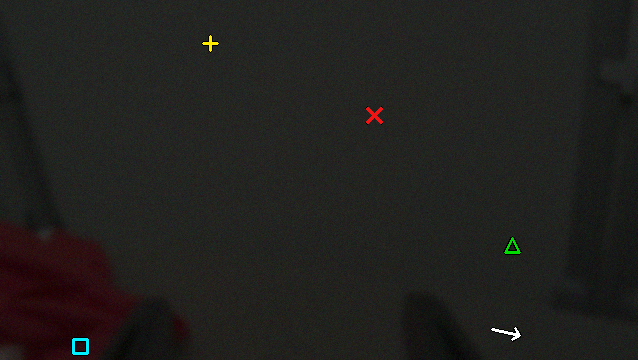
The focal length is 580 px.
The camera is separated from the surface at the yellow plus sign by 87.5 cm.
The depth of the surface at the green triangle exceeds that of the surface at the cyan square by 38.0 cm.
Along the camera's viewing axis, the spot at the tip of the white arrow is 39.0 cm out.
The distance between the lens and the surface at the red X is 78.5 cm.
